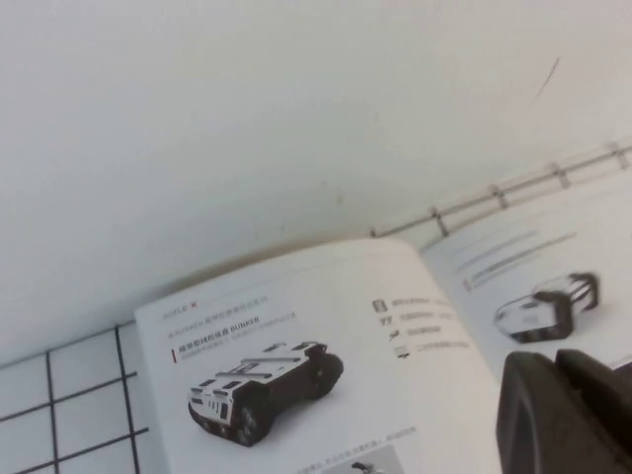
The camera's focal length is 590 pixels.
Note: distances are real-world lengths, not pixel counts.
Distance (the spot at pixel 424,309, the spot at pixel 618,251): 15.3cm
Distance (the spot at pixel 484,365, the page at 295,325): 12.3cm
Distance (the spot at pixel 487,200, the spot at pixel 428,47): 17.8cm
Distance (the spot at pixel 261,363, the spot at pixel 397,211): 15.8cm
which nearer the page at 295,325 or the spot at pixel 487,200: the page at 295,325
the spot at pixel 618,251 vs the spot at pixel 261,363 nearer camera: the spot at pixel 261,363
